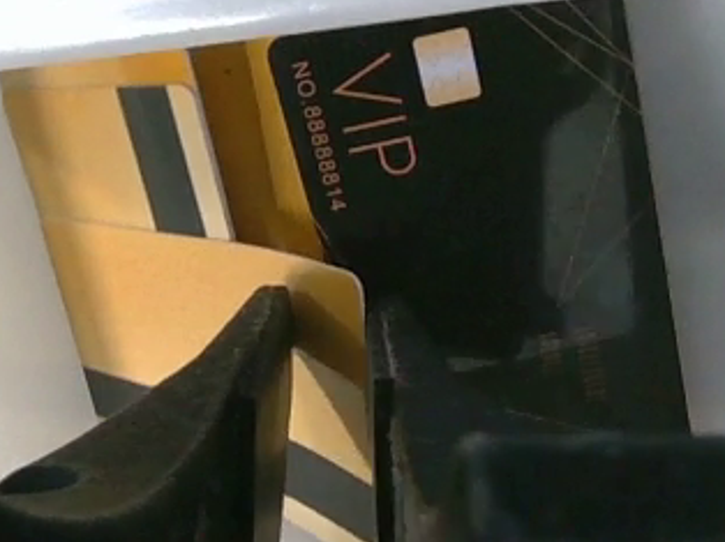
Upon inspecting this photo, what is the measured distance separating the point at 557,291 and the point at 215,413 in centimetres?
6.9

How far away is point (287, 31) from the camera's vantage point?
0.09m

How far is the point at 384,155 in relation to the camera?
14.0 cm

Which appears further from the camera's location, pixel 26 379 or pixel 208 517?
pixel 26 379

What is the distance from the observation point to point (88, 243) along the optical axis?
17.9cm

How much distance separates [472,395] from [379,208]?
0.171ft

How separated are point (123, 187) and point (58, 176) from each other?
0.02 m

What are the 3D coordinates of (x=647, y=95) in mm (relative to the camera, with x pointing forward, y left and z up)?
(138, -44, 27)

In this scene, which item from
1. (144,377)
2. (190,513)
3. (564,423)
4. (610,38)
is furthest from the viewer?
(144,377)

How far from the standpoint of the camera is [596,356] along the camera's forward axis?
0.484 ft

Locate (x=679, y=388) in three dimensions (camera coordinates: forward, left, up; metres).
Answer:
(0.148, -0.051, -0.019)

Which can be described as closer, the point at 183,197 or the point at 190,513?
the point at 190,513

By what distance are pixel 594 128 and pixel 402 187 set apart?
0.100 feet

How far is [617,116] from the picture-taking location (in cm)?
13.2

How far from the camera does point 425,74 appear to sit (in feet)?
0.44

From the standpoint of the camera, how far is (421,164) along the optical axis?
13.9 centimetres

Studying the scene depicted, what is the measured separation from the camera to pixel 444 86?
0.439 feet

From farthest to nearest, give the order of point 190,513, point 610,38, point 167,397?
point 610,38 > point 167,397 > point 190,513

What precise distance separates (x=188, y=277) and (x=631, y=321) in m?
0.08

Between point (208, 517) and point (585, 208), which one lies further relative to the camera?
point (585, 208)

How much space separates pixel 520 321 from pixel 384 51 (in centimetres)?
4.8

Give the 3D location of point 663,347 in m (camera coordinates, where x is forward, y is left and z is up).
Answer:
(0.145, -0.048, -0.012)

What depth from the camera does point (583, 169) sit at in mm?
136
